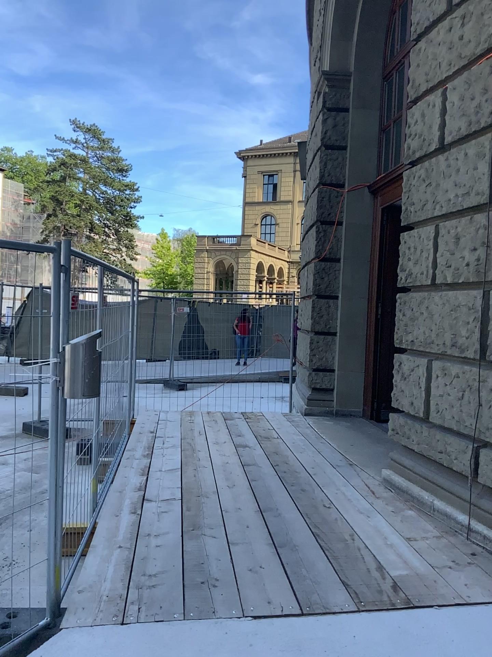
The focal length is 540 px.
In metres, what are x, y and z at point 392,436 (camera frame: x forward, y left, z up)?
(4.52, -1.22, -0.95)

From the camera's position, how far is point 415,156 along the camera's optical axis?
14.6 ft

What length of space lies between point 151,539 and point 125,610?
2.51 ft

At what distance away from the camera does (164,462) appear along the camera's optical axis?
4961 millimetres

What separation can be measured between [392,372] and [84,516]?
2682mm

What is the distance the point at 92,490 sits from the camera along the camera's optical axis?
3785mm

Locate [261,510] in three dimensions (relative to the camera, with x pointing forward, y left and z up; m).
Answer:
(3.87, -0.12, -1.34)

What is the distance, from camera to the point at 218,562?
121 inches

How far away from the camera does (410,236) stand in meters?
4.44

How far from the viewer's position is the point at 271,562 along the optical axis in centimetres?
310

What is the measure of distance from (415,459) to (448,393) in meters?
0.75

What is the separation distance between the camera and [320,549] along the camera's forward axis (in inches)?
129

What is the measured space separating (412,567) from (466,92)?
3.07 metres

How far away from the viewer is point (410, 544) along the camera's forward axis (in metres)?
3.35

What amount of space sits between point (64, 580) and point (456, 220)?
128 inches

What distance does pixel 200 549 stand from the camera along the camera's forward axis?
10.6 feet

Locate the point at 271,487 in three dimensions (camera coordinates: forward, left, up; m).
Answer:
(4.35, -0.21, -1.32)

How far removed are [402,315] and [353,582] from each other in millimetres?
2276
